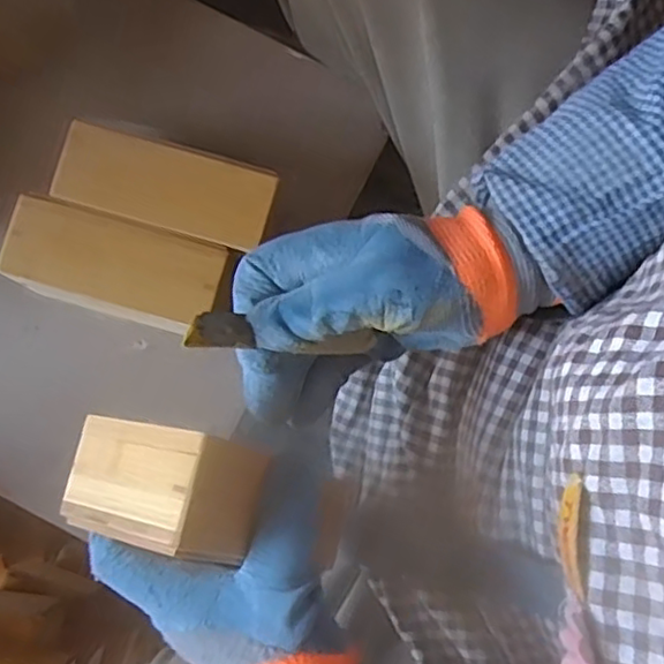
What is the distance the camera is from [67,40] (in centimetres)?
47.1

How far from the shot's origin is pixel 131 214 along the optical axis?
41.1cm

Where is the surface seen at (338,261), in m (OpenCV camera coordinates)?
(0.003, -0.032, 0.330)

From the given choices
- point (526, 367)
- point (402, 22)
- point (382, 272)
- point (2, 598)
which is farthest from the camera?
point (2, 598)

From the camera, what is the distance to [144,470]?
0.996 feet

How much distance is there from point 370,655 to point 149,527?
8.40 inches

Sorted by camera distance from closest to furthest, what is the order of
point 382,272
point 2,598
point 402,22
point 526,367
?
1. point 382,272
2. point 526,367
3. point 402,22
4. point 2,598

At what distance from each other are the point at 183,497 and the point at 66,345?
0.23m

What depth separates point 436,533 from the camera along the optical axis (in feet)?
1.41

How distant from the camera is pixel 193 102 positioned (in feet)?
1.59

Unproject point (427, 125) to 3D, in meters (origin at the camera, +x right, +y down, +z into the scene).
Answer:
(0.057, -0.126, 0.448)

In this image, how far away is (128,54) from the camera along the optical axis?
0.48m

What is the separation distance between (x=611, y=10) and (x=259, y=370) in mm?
295

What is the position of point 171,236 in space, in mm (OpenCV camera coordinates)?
(-92, -54, 410)

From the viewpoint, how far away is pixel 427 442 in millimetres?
434

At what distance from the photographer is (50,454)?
470 millimetres

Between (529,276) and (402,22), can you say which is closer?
(529,276)

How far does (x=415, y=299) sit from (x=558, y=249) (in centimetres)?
6.5

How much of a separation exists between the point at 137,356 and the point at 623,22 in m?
0.35

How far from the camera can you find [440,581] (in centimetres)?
42.0

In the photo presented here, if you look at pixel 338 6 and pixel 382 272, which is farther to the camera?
pixel 338 6

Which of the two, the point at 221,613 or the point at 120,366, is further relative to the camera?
the point at 120,366

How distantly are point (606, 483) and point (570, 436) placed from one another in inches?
0.92
